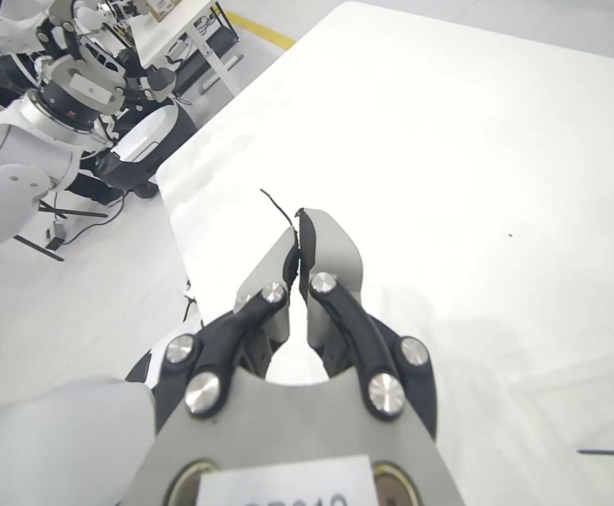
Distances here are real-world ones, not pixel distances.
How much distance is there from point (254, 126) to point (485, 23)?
1.34m

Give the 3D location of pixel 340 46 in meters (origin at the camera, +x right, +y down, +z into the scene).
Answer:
(0.068, -0.402, 0.423)

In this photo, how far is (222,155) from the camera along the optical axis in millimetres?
460

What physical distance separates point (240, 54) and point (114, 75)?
2132 millimetres

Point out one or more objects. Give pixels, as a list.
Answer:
- zip tie (276,206)
- short dark strip (606,452)

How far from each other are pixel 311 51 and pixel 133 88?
1.152ft

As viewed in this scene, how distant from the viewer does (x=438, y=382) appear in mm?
236

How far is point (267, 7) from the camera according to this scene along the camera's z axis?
6.117ft

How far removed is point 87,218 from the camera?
83.45 inches

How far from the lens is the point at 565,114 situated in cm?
24.8

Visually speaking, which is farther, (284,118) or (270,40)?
(270,40)

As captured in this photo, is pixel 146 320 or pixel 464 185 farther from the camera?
pixel 146 320

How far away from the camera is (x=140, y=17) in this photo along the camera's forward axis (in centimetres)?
135.3

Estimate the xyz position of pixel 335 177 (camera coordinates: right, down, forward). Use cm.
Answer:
(4.4, -11.3, 34.2)

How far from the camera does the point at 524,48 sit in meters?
0.28

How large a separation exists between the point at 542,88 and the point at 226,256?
18.09 inches

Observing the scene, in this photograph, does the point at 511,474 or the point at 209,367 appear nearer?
the point at 209,367

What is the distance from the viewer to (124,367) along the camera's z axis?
1426 mm
